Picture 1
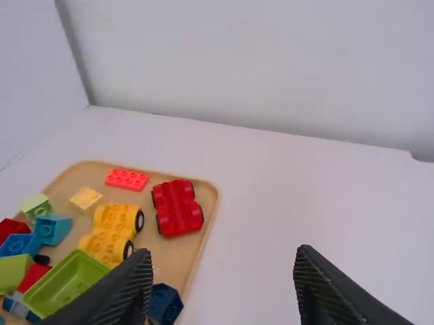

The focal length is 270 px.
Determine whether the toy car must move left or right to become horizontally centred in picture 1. right
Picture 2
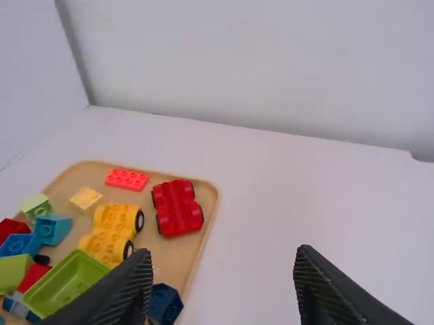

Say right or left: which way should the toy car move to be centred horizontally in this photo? right
